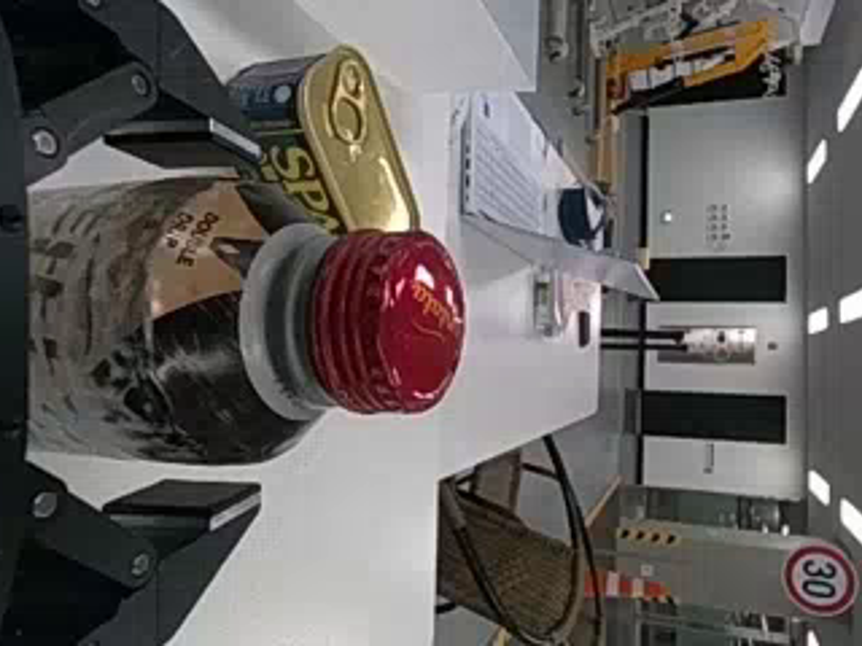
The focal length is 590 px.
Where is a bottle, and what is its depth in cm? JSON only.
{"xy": [224, 321], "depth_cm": 10.7}
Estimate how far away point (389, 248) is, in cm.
11.2
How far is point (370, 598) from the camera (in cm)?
34.9
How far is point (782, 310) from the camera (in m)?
7.615
